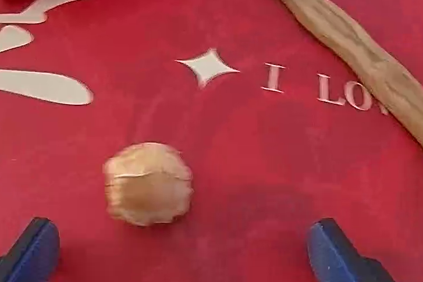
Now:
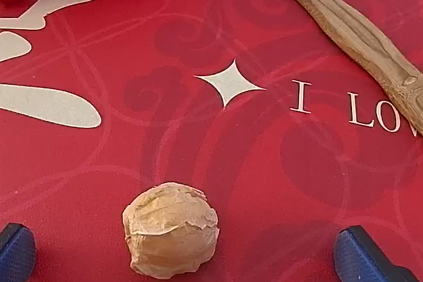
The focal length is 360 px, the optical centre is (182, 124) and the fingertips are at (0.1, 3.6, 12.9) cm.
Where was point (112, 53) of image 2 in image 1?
[103, 42]
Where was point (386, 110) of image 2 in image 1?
[357, 90]
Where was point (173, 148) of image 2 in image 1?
[155, 121]
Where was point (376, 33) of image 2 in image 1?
[350, 23]
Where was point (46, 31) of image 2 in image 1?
[46, 24]
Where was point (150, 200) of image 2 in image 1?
[130, 152]
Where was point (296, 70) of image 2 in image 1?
[272, 55]
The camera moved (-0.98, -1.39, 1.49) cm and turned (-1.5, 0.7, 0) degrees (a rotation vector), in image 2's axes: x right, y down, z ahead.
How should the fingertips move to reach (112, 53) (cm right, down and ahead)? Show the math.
In image 1: (103, 42)
Lens distortion: small
Without the rotation = (103, 42) rotated by (1.5, -0.7, 0) degrees = (98, 32)
Disparity in y = 32 - 53 = -21 px
Pixels from centre = 32 - 124 = -92 px
Depth = (focal length * move down - pixels from centre * move ahead) / disparity = (360 * (-1.39) - (-92) * 1.49) / (-21) = (-500.4 - (-137.08)) / (-21) = -363.32 / (-21) = 17.3 cm
Right of the camera ≈ -3.5 cm
Down from the camera ≈ -3.5 cm
From the fingertips = (right, down, depth) - fingertips = (-3.5, -3.5, 17.3) - (0.1, 3.6, 12.9) = (-3.6, -7.1, 4.4) cm
Between the fingers? no
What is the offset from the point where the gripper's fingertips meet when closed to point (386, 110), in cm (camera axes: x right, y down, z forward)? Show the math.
In image 1: (357, 90)
Lens distortion: too large to triangulate
Depth ≈ 14.6 cm
Right of the camera ≈ 9.4 cm
Down from the camera ≈ -0.6 cm
From the fingertips = (right, down, depth) - fingertips = (9.4, -0.6, 14.6) - (0.1, 3.6, 12.9) = (9.3, -4.2, 1.7) cm
Between the fingers? no
